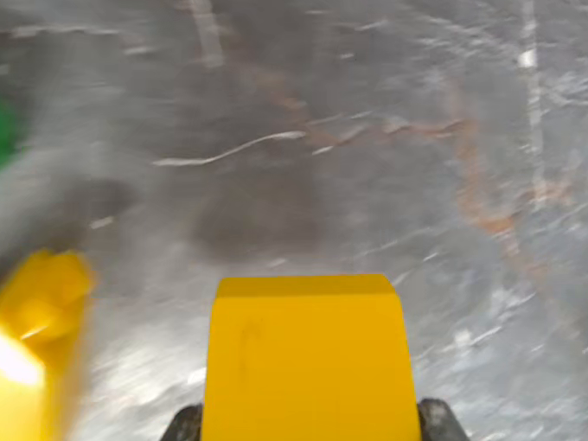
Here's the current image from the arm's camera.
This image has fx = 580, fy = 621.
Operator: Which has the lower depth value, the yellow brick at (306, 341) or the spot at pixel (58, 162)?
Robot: the yellow brick at (306, 341)
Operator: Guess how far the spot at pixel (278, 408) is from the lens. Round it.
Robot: 9 cm
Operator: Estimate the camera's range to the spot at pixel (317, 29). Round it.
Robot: 13 cm
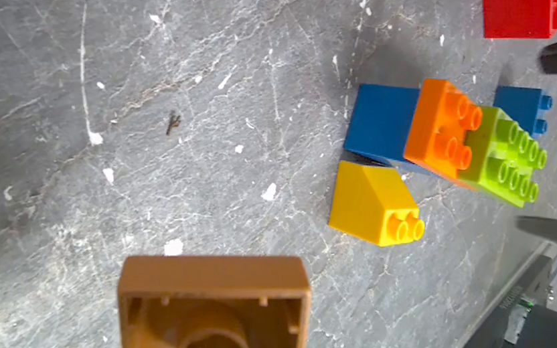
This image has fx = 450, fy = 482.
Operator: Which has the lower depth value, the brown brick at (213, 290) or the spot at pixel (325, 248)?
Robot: the brown brick at (213, 290)
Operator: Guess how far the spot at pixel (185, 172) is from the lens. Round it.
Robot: 16 cm
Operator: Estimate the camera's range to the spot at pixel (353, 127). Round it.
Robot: 22 cm
